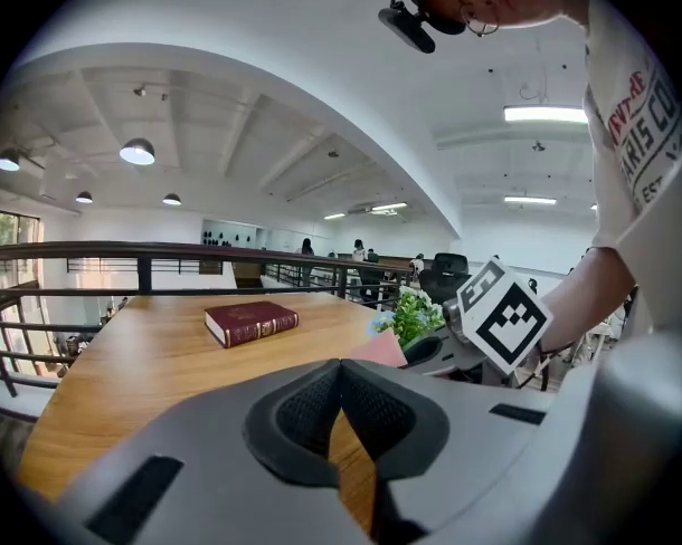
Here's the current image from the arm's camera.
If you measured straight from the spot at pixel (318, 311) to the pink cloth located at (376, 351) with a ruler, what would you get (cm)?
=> 50
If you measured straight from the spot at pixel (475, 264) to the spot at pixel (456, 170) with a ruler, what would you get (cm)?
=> 252
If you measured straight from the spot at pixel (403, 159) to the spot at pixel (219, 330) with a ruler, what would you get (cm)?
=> 220
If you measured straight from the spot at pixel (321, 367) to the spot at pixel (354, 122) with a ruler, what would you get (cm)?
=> 165
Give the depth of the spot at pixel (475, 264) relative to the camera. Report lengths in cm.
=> 395
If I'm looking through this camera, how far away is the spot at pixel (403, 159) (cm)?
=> 167
